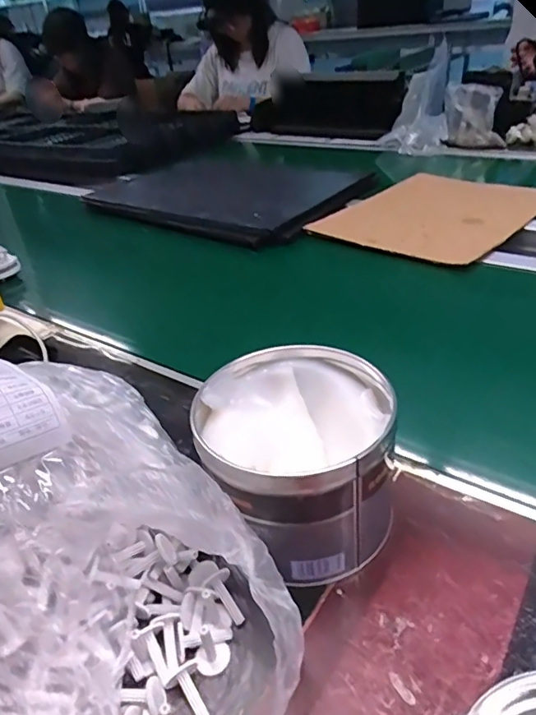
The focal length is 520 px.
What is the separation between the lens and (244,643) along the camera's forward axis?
304 mm

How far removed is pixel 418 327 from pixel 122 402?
21.32 inches

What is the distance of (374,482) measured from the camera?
303 mm

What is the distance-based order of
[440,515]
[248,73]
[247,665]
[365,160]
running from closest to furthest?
1. [247,665]
2. [440,515]
3. [365,160]
4. [248,73]

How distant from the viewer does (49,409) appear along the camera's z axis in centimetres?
31.3

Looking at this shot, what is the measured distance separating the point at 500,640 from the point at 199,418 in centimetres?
22.5

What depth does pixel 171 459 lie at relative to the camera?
1.004 ft

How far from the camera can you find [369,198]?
3.149 feet

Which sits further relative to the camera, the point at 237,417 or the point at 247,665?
the point at 237,417

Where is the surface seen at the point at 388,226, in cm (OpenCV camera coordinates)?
(19.8, -21.6, 85.4)

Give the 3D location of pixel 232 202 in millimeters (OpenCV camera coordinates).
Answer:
(-106, -460, 1539)

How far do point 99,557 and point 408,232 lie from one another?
70.2 centimetres

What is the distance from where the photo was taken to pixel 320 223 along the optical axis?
0.86 metres

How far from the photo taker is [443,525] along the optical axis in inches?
14.09

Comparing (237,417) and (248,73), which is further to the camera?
(248,73)

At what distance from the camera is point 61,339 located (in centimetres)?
65.6

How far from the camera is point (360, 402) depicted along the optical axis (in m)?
0.35

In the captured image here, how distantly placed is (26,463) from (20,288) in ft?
1.99

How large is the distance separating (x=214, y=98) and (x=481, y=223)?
1.49 metres

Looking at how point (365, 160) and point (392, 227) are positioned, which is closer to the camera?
point (392, 227)

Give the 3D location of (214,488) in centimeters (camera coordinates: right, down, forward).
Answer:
(-3.0, 7.3, 28.8)

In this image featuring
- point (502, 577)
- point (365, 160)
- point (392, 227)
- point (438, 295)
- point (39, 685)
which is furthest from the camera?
point (365, 160)

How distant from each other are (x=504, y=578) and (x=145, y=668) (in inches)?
8.74
